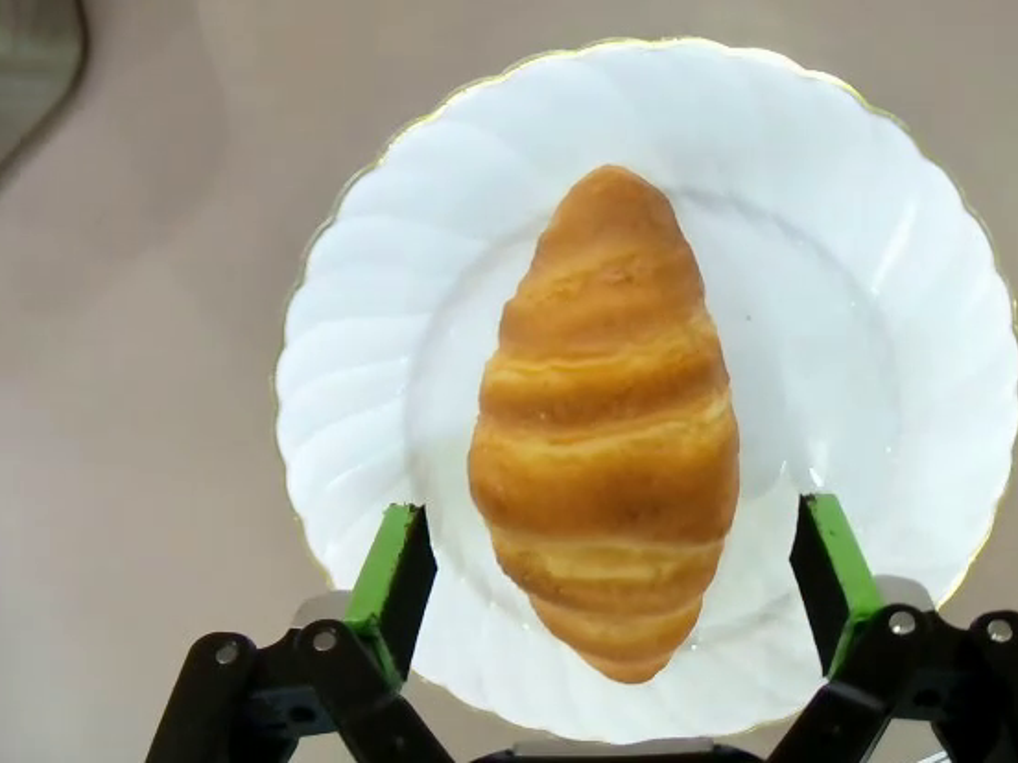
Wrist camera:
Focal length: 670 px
Determine the physical width of the bread. Roughly is fine. Tell me briefly.
My estimate is 6 cm.
What's the 3D distance the white plate at pixel x=878, y=229 to the bread at pixel x=605, y=411? Roughly is fine. Tell me briefly.
~9 cm
